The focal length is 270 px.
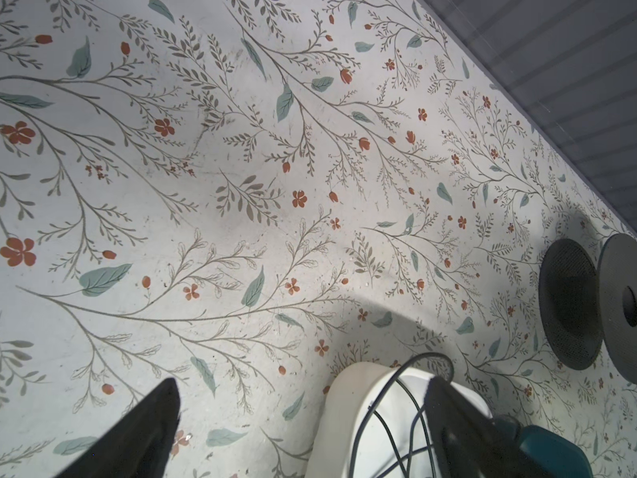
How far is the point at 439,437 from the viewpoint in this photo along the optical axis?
0.088m

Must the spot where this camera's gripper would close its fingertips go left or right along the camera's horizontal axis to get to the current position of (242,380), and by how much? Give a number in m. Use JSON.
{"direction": "left", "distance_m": 0.058}

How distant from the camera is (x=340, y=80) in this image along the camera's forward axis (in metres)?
0.300

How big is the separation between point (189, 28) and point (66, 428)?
303 mm

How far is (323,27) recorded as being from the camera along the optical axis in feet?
0.974

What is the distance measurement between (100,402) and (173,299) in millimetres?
77

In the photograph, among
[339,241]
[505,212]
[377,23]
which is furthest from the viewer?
[505,212]

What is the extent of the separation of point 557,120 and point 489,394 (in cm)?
46.5

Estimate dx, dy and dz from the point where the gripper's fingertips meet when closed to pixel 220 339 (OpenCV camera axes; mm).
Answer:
(-75, 26, 122)

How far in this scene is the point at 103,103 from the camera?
19.5 centimetres

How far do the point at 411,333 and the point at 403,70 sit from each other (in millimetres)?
302

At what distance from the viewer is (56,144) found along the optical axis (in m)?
0.179

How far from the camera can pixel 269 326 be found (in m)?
0.236

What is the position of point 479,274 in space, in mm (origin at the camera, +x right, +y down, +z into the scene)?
(215, 44, 375)

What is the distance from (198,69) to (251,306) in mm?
201

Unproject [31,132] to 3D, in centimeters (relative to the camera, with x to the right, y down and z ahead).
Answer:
(-19.9, -6.9, 17.3)

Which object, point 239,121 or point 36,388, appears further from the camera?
point 239,121

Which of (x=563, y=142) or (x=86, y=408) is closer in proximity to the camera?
(x=86, y=408)

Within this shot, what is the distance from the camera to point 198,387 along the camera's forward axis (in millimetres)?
205

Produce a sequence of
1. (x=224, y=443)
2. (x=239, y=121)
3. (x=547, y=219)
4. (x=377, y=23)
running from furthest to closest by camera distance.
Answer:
(x=547, y=219) → (x=377, y=23) → (x=239, y=121) → (x=224, y=443)

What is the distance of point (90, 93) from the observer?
192 mm

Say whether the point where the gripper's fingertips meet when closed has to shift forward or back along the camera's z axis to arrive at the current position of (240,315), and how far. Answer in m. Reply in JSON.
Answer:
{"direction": "forward", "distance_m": 0.132}

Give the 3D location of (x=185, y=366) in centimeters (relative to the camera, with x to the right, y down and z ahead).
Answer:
(-10.4, 9.2, 20.2)

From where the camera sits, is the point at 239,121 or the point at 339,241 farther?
the point at 339,241

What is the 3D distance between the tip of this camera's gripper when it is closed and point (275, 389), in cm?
15.9

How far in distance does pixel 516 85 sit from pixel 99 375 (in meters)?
0.665

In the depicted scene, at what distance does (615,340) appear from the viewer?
0.382 meters
